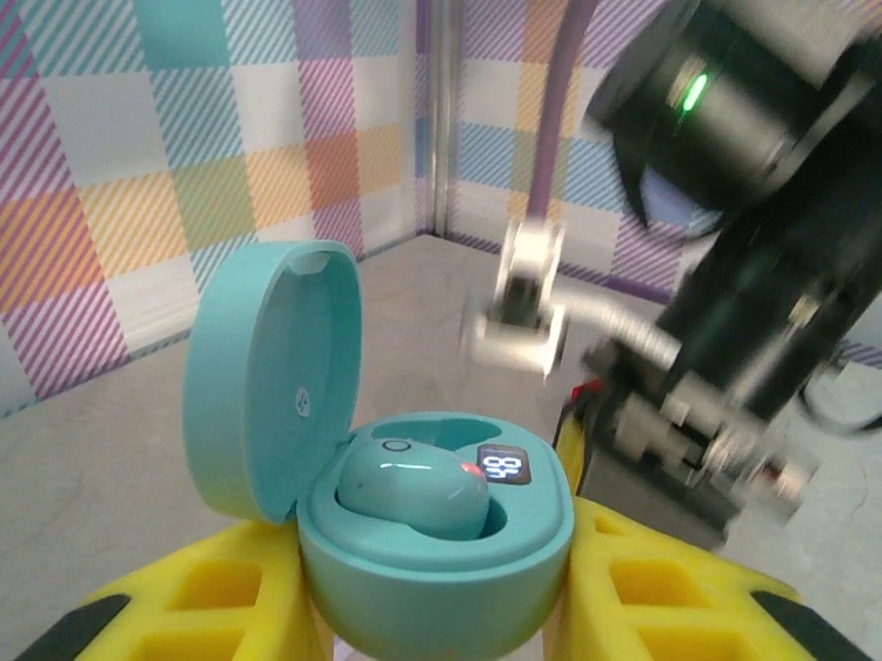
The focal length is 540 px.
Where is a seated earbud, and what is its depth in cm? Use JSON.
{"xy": [411, 482], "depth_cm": 6.9}
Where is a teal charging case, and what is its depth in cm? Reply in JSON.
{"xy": [273, 361], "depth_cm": 7.8}
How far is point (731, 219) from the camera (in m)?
0.188
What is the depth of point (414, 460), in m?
0.072
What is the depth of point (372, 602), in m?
0.062
